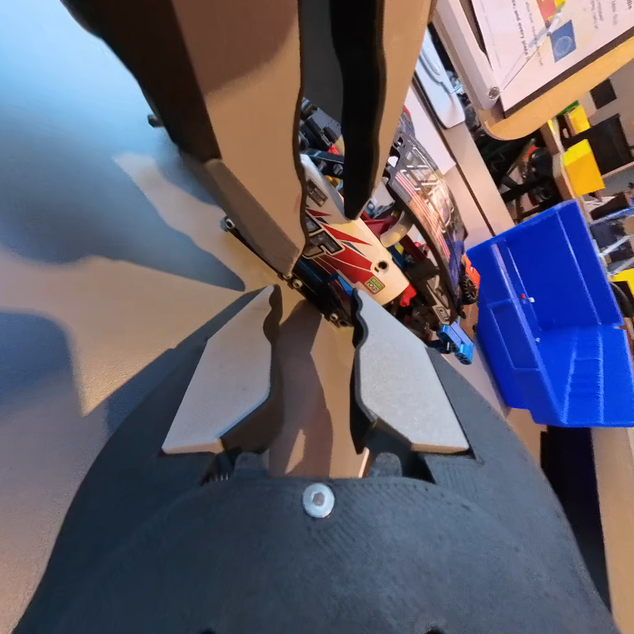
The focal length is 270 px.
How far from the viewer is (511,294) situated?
0.264 m

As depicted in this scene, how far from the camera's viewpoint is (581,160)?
1.337 metres

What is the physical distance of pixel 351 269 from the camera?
0.147 meters

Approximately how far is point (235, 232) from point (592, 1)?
0.498 metres

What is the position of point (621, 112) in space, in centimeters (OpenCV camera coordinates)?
(449.3, -300.9, 391.9)

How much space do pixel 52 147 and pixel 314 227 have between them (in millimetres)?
109

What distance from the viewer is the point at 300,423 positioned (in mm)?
143

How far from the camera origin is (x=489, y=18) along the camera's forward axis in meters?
0.310

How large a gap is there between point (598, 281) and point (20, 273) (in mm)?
638

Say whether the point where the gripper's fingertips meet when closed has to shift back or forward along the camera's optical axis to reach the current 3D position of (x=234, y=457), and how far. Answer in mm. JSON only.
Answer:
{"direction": "back", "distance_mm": 88}

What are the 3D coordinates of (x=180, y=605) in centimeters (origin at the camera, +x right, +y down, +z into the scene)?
(-2.0, 4.1, 3.8)

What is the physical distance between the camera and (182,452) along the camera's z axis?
0.202 feet

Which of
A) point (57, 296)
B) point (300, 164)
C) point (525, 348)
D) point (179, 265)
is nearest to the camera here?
point (300, 164)

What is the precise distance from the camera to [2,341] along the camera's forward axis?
0.085 meters

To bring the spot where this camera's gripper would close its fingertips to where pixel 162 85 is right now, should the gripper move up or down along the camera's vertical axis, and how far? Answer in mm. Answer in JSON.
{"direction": "up", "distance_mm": 23}

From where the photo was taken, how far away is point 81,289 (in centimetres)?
10.0

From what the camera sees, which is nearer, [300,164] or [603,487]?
[300,164]

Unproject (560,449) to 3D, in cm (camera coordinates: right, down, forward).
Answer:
(33.0, 18.0, 36.1)

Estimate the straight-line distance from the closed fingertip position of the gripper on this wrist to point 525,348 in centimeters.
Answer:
24.7

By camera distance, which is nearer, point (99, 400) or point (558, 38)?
point (99, 400)

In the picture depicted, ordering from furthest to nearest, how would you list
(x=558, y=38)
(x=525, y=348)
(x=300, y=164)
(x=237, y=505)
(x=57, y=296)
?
(x=558, y=38), (x=525, y=348), (x=57, y=296), (x=300, y=164), (x=237, y=505)

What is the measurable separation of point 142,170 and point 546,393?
375 mm

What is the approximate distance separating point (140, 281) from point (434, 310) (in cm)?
15.4

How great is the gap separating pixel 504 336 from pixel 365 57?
11.51 inches

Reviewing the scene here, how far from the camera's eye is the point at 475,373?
0.937 feet

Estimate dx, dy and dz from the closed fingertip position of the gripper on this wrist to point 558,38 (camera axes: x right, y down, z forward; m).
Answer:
(0.289, -0.318, 0.165)
